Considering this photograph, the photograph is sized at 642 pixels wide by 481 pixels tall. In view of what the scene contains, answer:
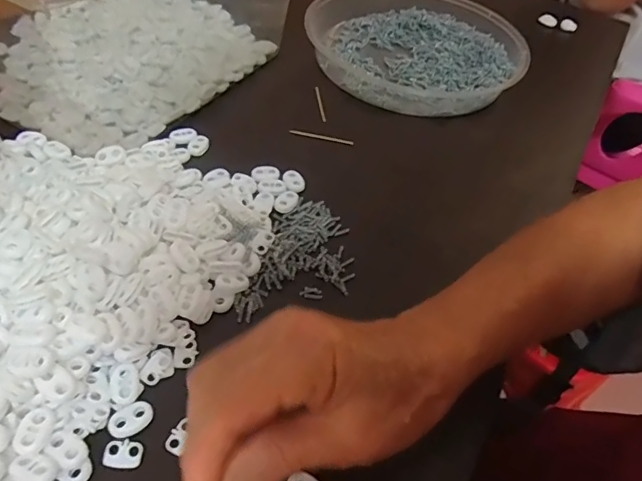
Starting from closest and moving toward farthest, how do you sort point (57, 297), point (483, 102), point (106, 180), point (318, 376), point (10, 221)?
1. point (318, 376)
2. point (57, 297)
3. point (10, 221)
4. point (106, 180)
5. point (483, 102)

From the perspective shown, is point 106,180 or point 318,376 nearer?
point 318,376

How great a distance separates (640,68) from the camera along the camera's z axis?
3.070ft

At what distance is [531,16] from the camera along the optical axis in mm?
646

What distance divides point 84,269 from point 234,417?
0.499 feet

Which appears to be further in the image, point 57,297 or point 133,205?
point 133,205

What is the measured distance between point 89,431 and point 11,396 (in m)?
0.041

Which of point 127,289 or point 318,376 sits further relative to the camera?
point 127,289

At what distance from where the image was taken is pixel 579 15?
2.119 feet

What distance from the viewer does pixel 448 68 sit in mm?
518

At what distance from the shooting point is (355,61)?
52.7 centimetres

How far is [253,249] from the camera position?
0.331 metres

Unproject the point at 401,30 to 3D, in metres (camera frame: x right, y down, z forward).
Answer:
(0.095, -0.246, 0.570)

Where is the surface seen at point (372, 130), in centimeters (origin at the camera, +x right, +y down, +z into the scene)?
(4.7, -10.1, 44.5)

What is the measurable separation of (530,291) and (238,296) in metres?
0.173

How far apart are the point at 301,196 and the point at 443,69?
0.250 metres

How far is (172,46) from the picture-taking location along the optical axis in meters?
0.481

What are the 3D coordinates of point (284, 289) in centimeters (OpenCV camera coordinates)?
(-2.5, 3.3, 32.6)

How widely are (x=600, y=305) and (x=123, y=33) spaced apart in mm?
484

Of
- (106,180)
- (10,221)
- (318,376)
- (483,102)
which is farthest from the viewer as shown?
(483,102)

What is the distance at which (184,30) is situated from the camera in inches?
20.03

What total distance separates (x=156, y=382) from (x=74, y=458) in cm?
5.4

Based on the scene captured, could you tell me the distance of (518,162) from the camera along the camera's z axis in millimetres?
451
